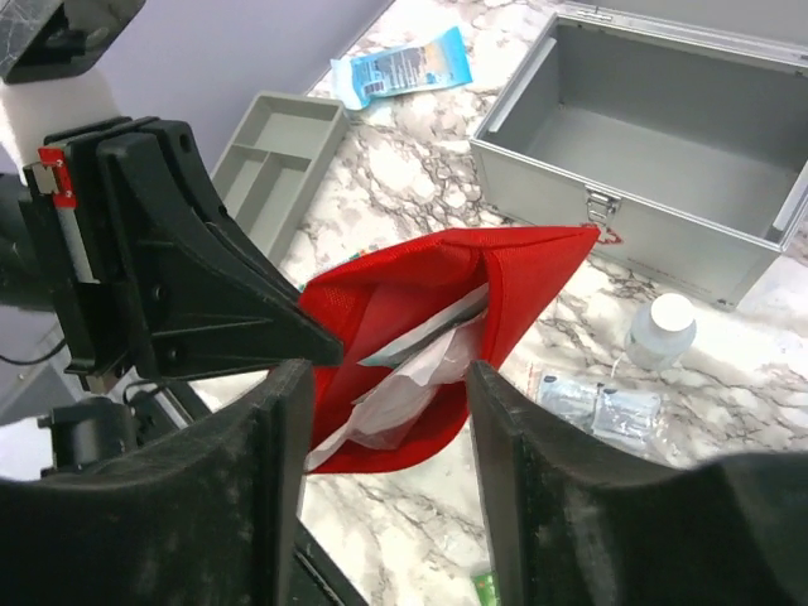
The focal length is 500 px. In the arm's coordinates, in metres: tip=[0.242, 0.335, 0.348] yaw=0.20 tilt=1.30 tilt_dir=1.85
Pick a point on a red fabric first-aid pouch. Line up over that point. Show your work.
Red fabric first-aid pouch: pixel (371, 299)
Where the gripper would land: (440, 414)
Offset right in the picture ≈ -0.022 m
Offset up in the picture ≈ 0.045 m
Picture right, in the arm's axes = (cos(yaw), sin(yaw)) = (cos(0.20), sin(0.20)) = (0.980, 0.199)
Picture up, in the arm's axes = (-sin(yaw), cos(yaw)) = (-0.199, 0.980)
Move = offset right × picture right + offset up × picture up = -0.022 × (0.980, 0.199) + 0.045 × (-0.199, 0.980) = (-0.031, 0.040) m
Target = tip + move = (0.242, 0.335) + (-0.031, 0.040) = (0.211, 0.375) m
Distance to move = √((-0.031)² + 0.040²) = 0.051 m
Lined up to begin with (within 0.02 m)? 0.051 ≥ 0.02, so no
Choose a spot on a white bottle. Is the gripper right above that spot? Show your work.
White bottle: pixel (660, 335)
Where the gripper would land: (440, 414)
Offset right in the picture ≈ 0.128 m
Offset up in the picture ≈ 0.083 m
Picture right, in the arm's axes = (cos(yaw), sin(yaw)) = (cos(0.20), sin(0.20)) = (0.980, 0.199)
Picture up, in the arm's axes = (-sin(yaw), cos(yaw)) = (-0.199, 0.980)
Move = offset right × picture right + offset up × picture up = 0.128 × (0.980, 0.199) + 0.083 × (-0.199, 0.980) = (0.109, 0.107) m
Target = tip + move = (0.242, 0.335) + (0.109, 0.107) = (0.351, 0.442) m
Distance to move = √(0.109² + 0.107²) = 0.153 m
Lined up (within 0.02 m)? 0.153 ≥ 0.02, so no
